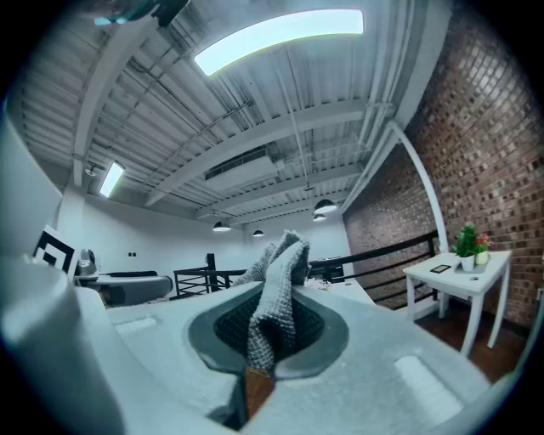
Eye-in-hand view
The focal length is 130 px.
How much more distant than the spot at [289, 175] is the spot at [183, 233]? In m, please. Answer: 0.54
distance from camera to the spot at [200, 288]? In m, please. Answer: 3.59
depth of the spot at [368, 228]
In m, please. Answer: 3.38
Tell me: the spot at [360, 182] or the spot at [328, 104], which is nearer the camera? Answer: spot at [328, 104]
